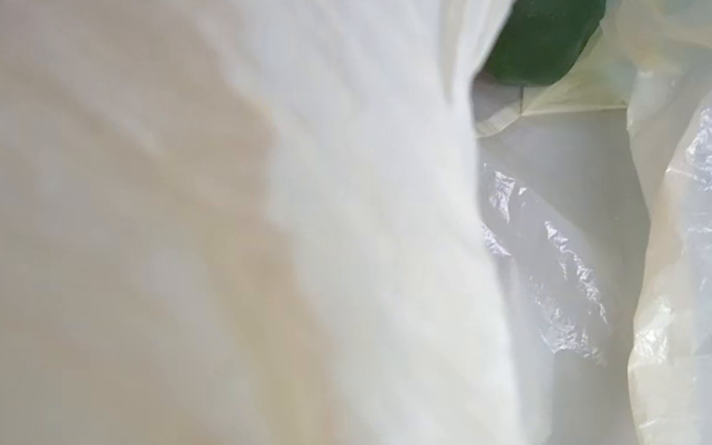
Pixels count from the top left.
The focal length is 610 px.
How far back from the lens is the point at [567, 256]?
Somewhere near 11.4 inches.
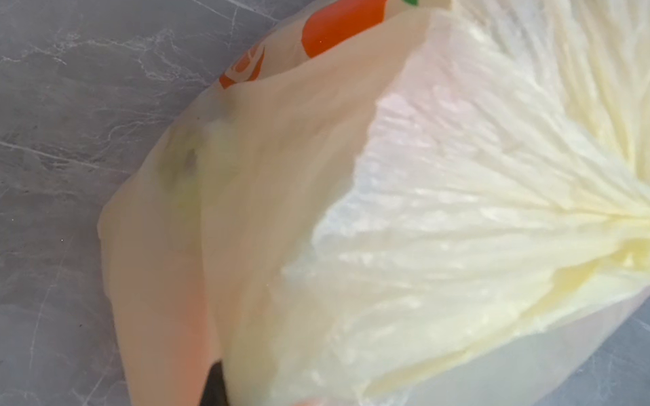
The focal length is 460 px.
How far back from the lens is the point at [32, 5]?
Somewhere near 8.2 inches.
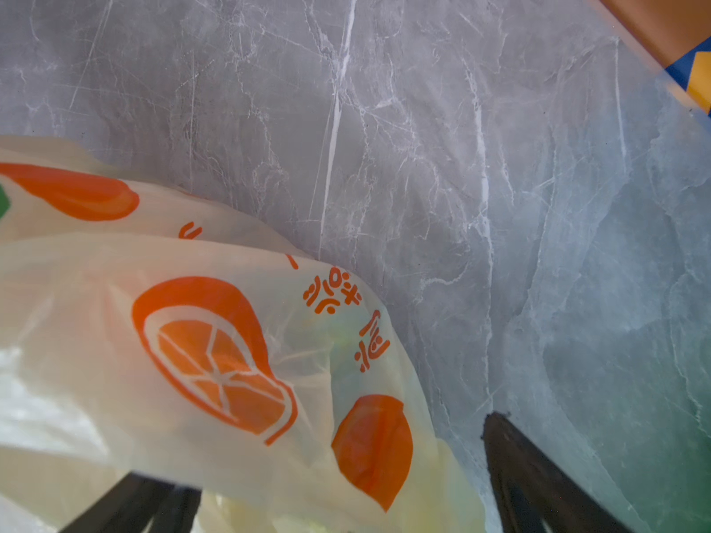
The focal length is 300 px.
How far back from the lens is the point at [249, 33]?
Somewhere near 9.8 inches.
